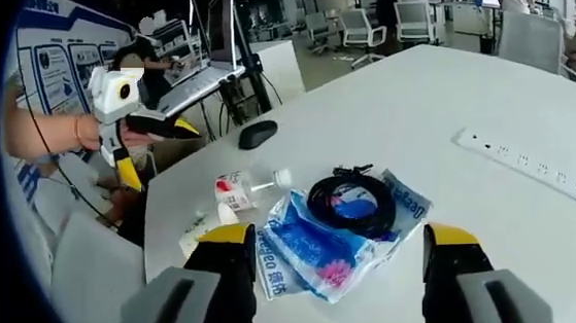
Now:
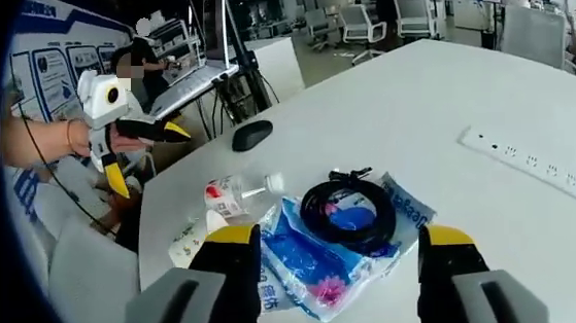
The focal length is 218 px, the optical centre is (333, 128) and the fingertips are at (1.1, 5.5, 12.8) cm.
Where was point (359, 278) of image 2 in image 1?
[363, 259]
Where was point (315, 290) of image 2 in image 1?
[323, 273]
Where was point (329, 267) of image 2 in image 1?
[335, 252]
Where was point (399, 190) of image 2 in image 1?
[398, 184]
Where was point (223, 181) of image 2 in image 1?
[232, 176]
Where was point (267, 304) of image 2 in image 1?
[276, 290]
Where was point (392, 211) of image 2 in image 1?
[392, 203]
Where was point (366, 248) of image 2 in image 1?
[369, 234]
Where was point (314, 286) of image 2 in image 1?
[322, 269]
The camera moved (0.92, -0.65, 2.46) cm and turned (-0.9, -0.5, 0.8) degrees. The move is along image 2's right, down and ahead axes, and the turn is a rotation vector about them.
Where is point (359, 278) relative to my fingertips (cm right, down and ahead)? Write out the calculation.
Match in image 1: (363, 259)
Lens distortion: too large to triangulate
Depth ≈ 14.6 cm
Right of the camera ≈ 2.1 cm
Down from the camera ≈ 12.2 cm
Offset = (right, down, depth) − fingertips = (2.1, 12.2, 14.6) − (1.1, 5.5, 12.8) = (1.0, 6.7, 1.8) cm
Would closing now pinch that exact spot? no
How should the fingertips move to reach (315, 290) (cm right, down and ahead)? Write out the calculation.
Match in image 1: (323, 273)
Lens distortion: too large to triangulate
Depth ≈ 15.3 cm
Right of the camera ≈ -1.6 cm
Down from the camera ≈ 14.4 cm
Offset = (right, down, depth) − fingertips = (-1.6, 14.4, 15.3) − (1.1, 5.5, 12.8) = (-2.7, 8.9, 2.5) cm
Would closing now pinch that exact spot? no
